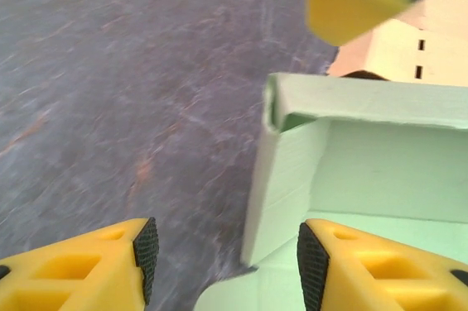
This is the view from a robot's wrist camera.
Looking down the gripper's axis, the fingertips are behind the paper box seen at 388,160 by 3.1 inches.
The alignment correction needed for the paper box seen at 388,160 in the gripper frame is 3.4 inches to the right and 1.1 inches down.
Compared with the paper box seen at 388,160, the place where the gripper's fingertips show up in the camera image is lower.
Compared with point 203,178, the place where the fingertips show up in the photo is lower.
